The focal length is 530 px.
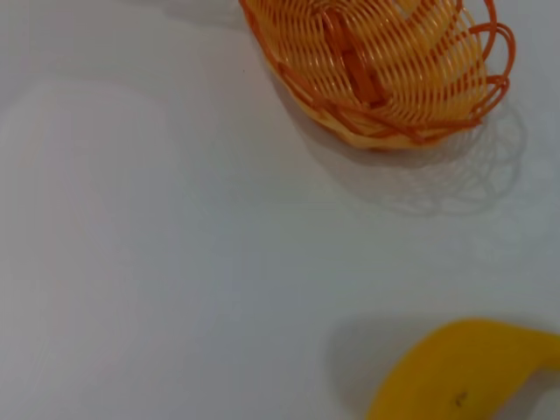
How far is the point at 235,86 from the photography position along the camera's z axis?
11.59 inches

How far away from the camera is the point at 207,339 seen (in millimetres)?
221

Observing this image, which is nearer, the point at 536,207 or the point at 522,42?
the point at 536,207

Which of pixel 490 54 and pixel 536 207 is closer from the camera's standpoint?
pixel 536 207

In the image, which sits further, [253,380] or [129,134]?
[129,134]

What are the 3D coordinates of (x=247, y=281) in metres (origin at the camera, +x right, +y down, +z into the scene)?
(-0.017, 0.031, 0.235)

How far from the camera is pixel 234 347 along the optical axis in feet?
0.719

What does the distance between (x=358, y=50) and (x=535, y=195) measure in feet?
0.417

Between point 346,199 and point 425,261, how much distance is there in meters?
0.047

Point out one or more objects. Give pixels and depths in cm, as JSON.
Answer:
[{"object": "basket", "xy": [385, 66], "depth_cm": 30.5}]

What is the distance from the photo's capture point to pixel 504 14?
1.089ft

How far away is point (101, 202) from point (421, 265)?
6.00 inches

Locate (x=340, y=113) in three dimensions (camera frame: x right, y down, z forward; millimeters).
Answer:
(25, -44, 238)

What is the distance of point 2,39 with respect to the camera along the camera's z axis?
0.307 m

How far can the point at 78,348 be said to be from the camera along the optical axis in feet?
0.711

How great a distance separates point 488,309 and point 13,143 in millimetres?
240

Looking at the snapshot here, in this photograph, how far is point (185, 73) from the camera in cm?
29.8

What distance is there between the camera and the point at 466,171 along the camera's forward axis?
0.884ft
